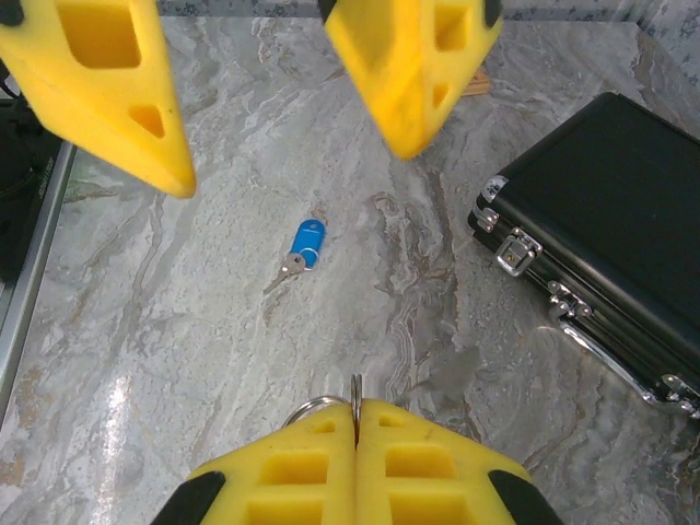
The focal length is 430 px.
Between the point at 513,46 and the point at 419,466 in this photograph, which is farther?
the point at 513,46

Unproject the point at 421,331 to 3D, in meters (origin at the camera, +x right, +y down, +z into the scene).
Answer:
(0.053, 0.052, 0.323)

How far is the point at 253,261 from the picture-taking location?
34.3 cm

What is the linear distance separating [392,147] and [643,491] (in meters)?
0.299

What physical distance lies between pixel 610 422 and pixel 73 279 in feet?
1.335

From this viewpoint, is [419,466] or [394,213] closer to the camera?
[419,466]

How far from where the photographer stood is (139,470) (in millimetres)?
258

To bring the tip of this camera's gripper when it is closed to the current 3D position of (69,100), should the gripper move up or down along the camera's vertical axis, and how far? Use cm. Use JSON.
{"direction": "up", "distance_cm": 6.3}

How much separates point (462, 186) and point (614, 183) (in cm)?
12.6

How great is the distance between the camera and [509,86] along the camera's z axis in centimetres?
49.8

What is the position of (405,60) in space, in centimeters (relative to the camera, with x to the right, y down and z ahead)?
(1.3, -5.1, 10.7)

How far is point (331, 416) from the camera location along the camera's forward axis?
83 mm

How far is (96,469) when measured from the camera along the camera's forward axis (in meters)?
0.256

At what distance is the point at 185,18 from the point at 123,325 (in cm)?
40.6

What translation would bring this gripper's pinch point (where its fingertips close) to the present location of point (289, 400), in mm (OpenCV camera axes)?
(-43, 58, 195)

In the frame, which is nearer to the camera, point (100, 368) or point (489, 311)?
point (100, 368)

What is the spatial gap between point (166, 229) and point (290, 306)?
4.95 inches

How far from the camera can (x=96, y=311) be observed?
1.015 feet

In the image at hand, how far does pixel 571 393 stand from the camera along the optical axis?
0.308m

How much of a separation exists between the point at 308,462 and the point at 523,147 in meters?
0.444

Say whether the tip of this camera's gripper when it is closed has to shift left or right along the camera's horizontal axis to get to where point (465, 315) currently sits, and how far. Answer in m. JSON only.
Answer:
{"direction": "right", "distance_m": 0.088}

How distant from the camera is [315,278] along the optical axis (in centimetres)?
34.0

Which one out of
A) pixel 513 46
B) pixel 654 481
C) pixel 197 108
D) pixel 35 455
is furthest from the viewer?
pixel 513 46

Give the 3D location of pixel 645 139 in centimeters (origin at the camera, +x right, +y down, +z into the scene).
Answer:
(25.3, -10.6, 36.3)

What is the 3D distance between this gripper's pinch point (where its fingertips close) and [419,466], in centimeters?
2.3

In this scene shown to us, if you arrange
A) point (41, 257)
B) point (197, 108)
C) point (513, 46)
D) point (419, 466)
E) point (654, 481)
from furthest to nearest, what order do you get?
point (513, 46) > point (197, 108) > point (41, 257) > point (654, 481) > point (419, 466)

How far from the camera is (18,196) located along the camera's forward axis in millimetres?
342
